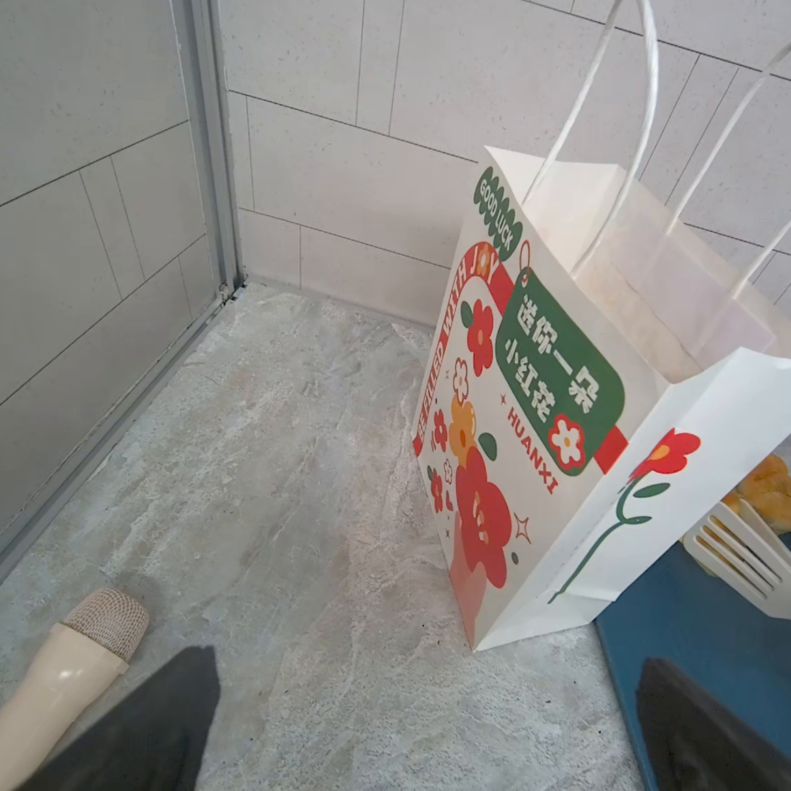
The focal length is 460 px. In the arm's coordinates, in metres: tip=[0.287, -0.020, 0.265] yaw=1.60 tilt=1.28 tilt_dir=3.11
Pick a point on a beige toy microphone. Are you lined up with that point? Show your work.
Beige toy microphone: at (85, 652)
Going straight down, the gripper lands: below the image
Gap right in the image ≈ -0.166 m
Gap up in the image ≈ 0.075 m
Image right, in the arm's axes = (cos(yaw), sin(yaw)) = (cos(1.60), sin(1.60)) = (-0.029, 1.000)
Image up, in the arm's axes = (-sin(yaw), cos(yaw)) = (-1.000, -0.029)
Move = gap right × image right + gap up × image up = -0.166 × (-0.029, 1.000) + 0.075 × (-1.000, -0.029) = (-0.070, -0.168) m
Goal = tip + move = (0.287, -0.020) + (-0.070, -0.168) = (0.217, -0.188) m
Distance to move = √((-0.070)² + (-0.168)²) = 0.182 m
Lined up (within 0.02 m)? 0.182 ≥ 0.02, so no
